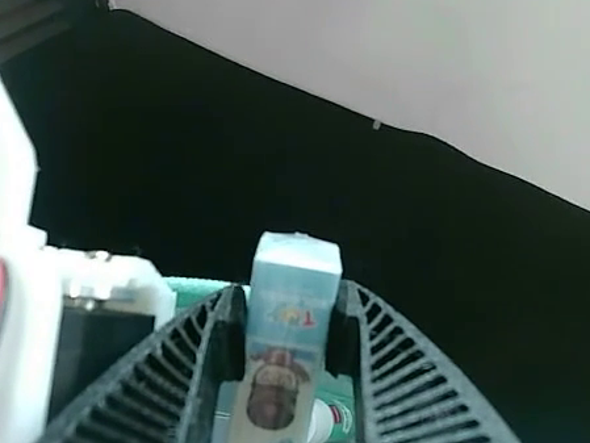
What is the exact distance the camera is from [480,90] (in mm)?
406

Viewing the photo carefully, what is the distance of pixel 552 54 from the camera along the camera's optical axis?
35.6cm

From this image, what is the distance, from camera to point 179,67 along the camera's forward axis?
47.5 cm

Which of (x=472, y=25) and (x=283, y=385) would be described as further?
(x=472, y=25)

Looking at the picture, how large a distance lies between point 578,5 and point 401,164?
0.139 meters

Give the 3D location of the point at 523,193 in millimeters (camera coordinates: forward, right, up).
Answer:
(379, 147, 18)

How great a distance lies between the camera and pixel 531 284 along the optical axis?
34.3 cm

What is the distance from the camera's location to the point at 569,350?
31.8 centimetres

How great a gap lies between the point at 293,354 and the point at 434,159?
0.297 m

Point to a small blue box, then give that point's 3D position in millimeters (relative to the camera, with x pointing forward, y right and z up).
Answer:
[280, 381], at (131, -3, -35)

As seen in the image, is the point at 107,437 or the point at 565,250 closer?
the point at 107,437

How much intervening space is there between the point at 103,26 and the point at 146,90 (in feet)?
0.307

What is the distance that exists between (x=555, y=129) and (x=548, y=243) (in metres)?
0.082

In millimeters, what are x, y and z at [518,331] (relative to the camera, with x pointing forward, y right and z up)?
(327, 123, -61)

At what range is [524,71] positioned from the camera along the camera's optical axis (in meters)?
0.376

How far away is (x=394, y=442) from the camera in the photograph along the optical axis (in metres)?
0.086

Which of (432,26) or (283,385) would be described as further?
(432,26)

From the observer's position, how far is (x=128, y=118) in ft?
1.463

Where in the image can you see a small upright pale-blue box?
[293,276]
